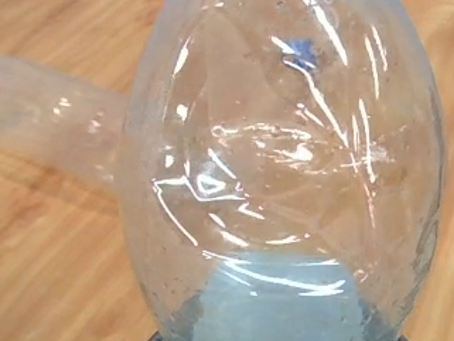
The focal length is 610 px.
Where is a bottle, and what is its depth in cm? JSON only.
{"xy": [45, 116], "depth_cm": 38.9}
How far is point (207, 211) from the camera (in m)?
0.082
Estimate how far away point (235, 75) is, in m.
0.082
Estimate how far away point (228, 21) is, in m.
0.082
